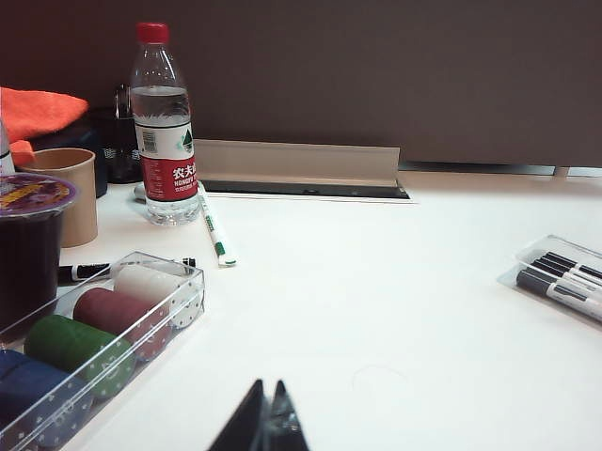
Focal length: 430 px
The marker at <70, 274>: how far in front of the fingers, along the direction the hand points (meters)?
0.262
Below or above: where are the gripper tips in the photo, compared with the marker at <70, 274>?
below
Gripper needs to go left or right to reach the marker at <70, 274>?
left
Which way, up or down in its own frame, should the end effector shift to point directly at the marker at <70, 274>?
down
